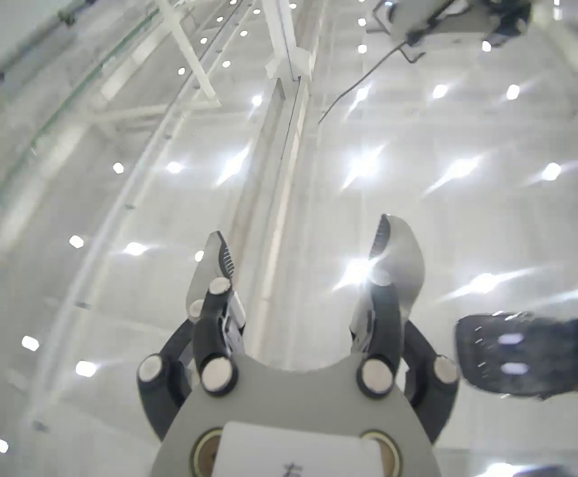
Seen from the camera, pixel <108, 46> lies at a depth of three hundred fifty-one centimetres.
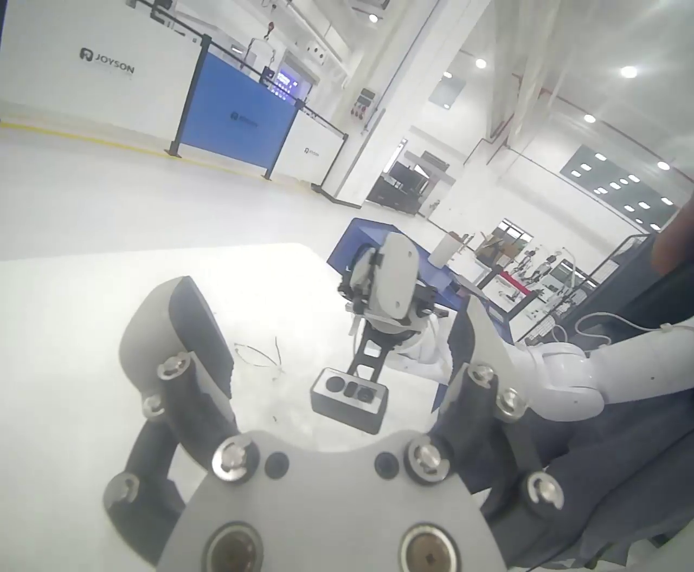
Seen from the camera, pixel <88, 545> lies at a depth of eighteen centimetres.
